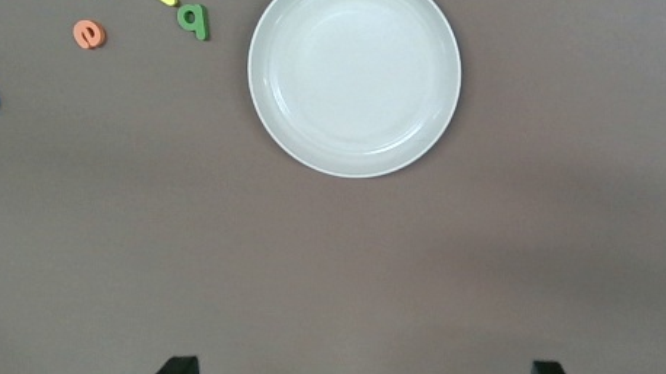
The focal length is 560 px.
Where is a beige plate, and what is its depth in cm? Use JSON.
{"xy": [355, 69], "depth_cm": 54.6}
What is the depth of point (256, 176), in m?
0.582
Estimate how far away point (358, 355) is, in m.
0.645
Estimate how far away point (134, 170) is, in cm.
57.9
